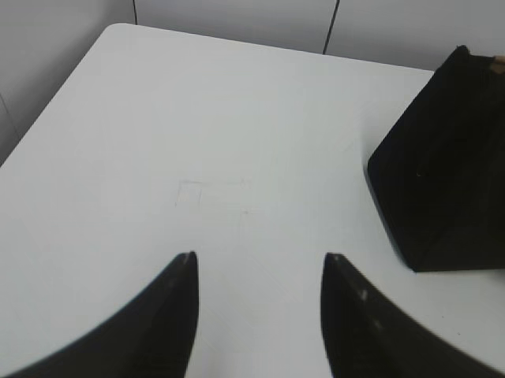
Figure out whether the bag at [442, 174] lies left or right of the hand.
right
Where along the depth axis is the bag at [442, 174], counting from the camera (millimeters)? No need to be exact. Don't use digits.
three hundred thirty-three millimetres
